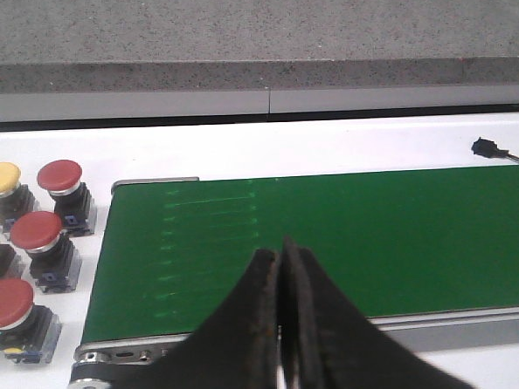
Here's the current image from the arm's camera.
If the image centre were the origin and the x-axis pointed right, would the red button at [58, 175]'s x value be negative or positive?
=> negative
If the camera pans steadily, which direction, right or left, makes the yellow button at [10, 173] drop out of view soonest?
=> right
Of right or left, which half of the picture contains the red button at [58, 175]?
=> left
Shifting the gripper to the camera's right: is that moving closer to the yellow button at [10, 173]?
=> no
